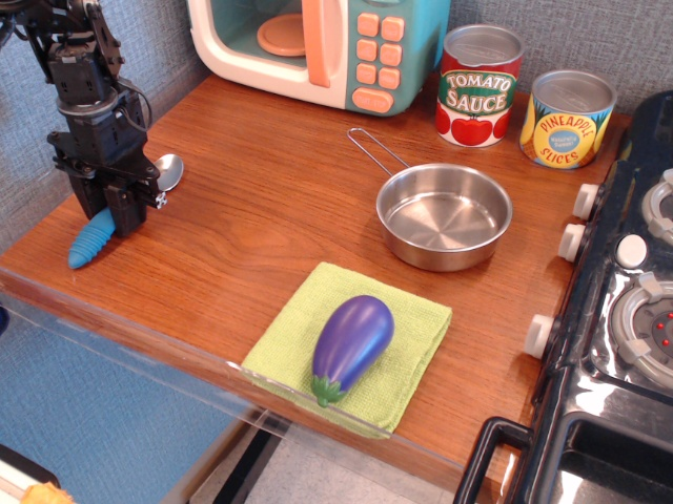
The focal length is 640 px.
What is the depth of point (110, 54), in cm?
42.4
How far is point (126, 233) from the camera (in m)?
0.49
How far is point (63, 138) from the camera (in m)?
0.49
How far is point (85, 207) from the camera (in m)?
0.49
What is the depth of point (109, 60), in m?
0.42
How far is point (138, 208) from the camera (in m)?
0.49
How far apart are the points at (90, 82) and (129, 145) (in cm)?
6.0
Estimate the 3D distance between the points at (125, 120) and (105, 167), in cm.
3.7
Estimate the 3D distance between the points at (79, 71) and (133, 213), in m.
0.12
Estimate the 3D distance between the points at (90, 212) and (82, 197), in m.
0.01
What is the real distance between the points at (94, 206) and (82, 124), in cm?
7.8
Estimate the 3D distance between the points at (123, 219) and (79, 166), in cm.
5.4
